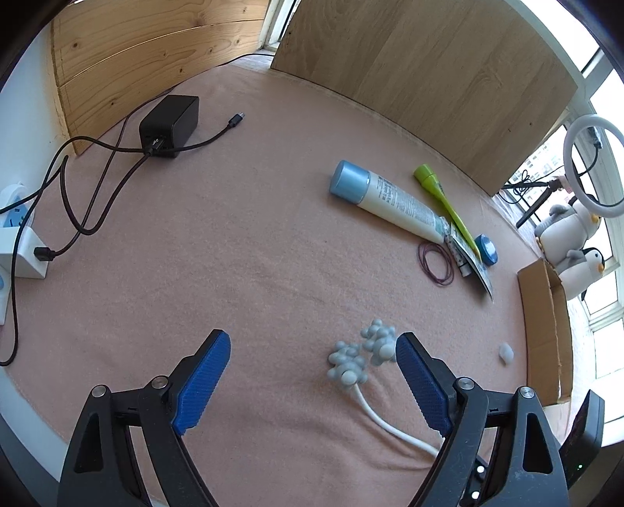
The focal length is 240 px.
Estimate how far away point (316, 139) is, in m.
0.262
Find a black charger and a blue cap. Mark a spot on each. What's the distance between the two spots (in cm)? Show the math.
Black charger: at (172, 122), depth: about 15.1 cm
Blue cap: at (350, 182), depth: about 20.8 cm
Difference in the image plane: about 16.0 cm
Depth difference = 20.8 - 15.1 = 5.7 cm
Distance = sqrt(difference in the image plane^2 + depth difference^2) = sqrt(16.0^2 + 5.7^2) = 17.0 cm
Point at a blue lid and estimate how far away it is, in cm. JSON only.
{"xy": [484, 243], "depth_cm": 28.6}
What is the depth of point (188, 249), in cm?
15.7
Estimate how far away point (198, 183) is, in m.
0.182
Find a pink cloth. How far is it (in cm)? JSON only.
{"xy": [233, 234], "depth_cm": 17.4}
